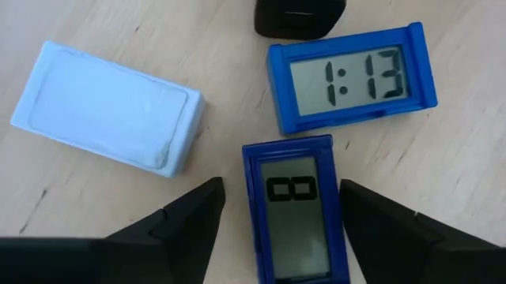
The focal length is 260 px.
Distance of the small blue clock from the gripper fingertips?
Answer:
Distance is 1.8cm.
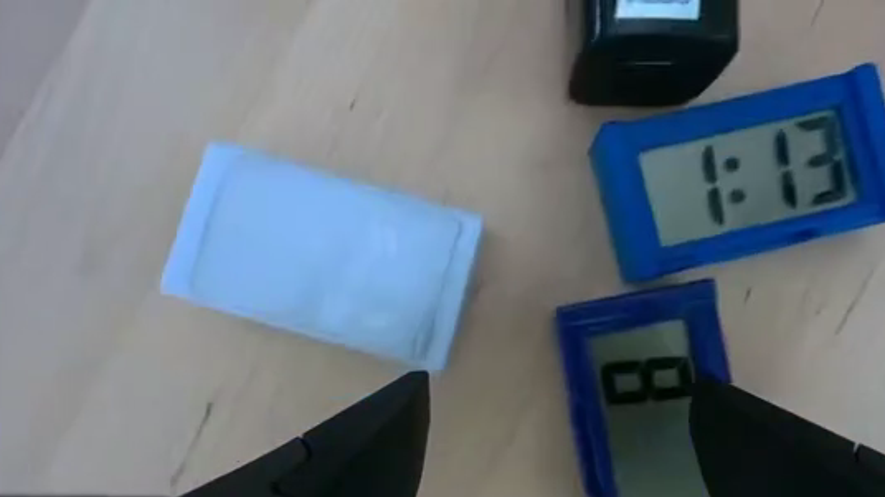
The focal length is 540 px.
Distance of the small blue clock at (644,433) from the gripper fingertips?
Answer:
Distance is 2.1cm.
